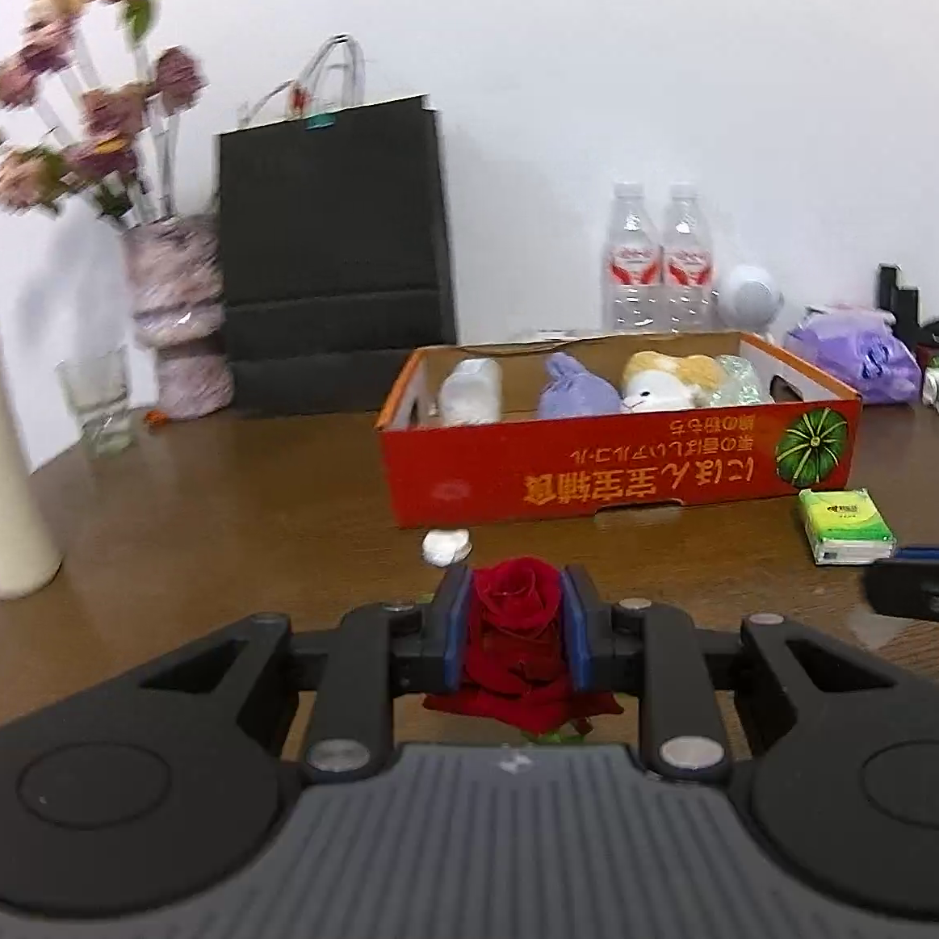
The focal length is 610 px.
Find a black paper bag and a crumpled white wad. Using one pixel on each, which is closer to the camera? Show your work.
Black paper bag: pixel (334, 253), depth ≈ 58.7 cm
Crumpled white wad: pixel (444, 546), depth ≈ 34.8 cm
Comparison: 34.8 < 58.7
Closer to the camera: crumpled white wad
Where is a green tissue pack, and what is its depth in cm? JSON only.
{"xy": [844, 526], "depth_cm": 31.2}
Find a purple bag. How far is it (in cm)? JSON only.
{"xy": [855, 362], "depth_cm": 54.6}
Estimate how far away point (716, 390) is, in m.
0.473
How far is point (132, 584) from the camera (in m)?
0.326
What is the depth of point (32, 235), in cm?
66.7
